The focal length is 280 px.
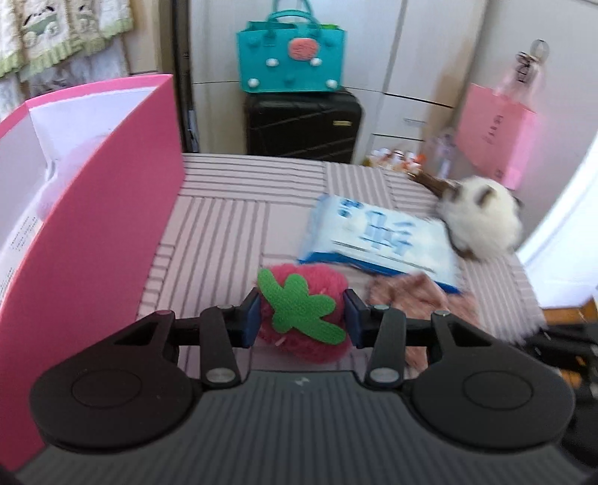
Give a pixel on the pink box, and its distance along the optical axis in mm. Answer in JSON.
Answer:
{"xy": [93, 231], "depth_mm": 109}

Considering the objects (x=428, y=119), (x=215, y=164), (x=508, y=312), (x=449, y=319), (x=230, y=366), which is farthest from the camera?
(x=428, y=119)

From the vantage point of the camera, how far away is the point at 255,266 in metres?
0.20

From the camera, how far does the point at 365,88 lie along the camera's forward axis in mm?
883

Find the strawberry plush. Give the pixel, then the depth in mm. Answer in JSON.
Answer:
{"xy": [303, 313], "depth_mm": 134}

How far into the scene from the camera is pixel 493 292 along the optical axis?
20.4 cm

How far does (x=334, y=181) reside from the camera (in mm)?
275

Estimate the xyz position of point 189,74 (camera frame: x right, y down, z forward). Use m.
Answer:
(-0.383, -0.538, 0.798)

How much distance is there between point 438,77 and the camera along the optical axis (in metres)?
0.84

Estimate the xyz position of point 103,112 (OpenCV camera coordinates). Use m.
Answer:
(-0.180, -0.107, 0.190)

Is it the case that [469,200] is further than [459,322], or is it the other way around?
[469,200]

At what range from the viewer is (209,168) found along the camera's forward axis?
26.9cm

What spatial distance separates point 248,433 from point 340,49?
2.606 ft

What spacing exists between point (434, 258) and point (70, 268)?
0.23 metres

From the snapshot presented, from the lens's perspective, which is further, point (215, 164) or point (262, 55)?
point (262, 55)

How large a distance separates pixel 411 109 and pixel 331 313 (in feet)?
3.44

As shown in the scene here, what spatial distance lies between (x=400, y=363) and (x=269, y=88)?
775 mm

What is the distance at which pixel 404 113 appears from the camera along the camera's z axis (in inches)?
37.95

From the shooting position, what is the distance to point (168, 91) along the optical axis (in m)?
0.18
